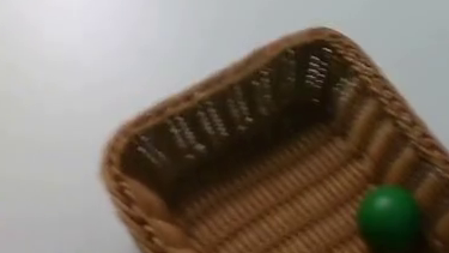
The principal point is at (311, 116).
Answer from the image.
- Please provide the camera-relative position of the green ball as an (x, y, z) triple in millimetres, using the convention x right, y down, z forward.
= (53, 66, 502)
